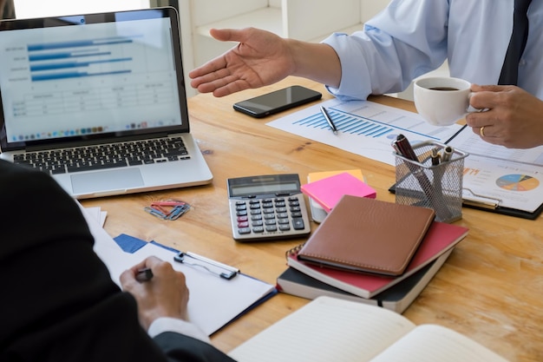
The bigger of the two, the bar chart printout located at (363,127) or the stacked book located at (370,253), is the bar chart printout.
Between the red book located at (381,282) and the laptop keyboard located at (105,156), the bigger item is the laptop keyboard.
The camera depth at the black smartphone located at (277,101) is 6.4 ft.
The longest measurement of the black smartphone located at (277,101) is around 0.5 ft.
The camera is separated from the white paper document located at (199,281) by 4.7 ft.
